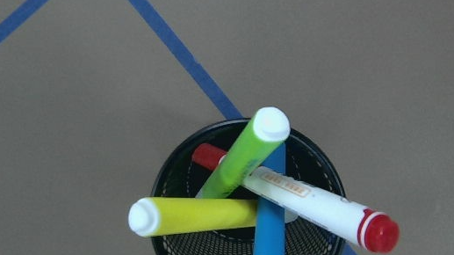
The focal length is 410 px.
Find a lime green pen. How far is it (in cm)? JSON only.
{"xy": [267, 129], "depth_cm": 16.0}
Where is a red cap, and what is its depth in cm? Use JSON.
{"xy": [382, 231], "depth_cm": 14.8}
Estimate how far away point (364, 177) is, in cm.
27.6
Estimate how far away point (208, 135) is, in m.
0.186
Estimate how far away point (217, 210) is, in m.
0.198
